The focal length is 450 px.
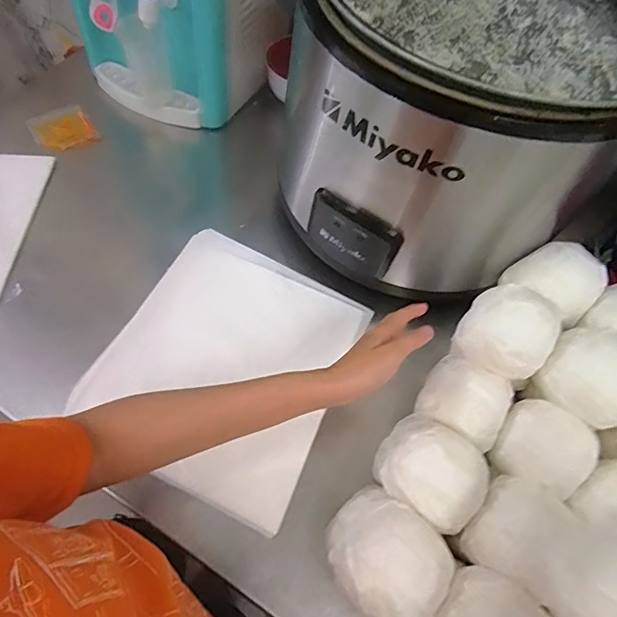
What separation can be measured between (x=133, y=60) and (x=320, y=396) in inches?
23.53

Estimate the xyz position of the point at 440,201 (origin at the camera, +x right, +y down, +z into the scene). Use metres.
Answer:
(0.146, -0.125, 0.517)

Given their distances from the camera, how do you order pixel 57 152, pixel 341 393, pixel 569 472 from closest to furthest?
pixel 341 393 < pixel 569 472 < pixel 57 152

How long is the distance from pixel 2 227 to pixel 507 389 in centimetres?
63.5

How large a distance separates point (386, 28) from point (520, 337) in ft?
1.48

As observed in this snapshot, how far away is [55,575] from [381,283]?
44.6cm

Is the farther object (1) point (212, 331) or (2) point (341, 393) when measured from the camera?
(1) point (212, 331)

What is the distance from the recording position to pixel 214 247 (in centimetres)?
58.8

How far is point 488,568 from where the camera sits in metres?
0.40

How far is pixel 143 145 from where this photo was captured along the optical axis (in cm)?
68.6

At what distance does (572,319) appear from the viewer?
1.621ft

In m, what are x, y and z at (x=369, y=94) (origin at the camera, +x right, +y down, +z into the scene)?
(0.064, -0.232, 0.471)

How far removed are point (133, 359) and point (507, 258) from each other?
0.44 meters

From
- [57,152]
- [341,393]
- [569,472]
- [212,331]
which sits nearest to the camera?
[341,393]

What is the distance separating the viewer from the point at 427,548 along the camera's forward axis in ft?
1.27

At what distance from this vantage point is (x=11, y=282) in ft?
1.76

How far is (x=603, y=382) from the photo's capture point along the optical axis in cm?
41.9

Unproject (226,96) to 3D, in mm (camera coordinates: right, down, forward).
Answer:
(-133, -342, 680)

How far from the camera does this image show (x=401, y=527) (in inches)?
15.40

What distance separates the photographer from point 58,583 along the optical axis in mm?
222

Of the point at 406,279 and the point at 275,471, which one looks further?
the point at 406,279

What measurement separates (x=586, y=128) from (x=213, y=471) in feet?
1.49

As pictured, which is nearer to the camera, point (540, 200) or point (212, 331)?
point (540, 200)
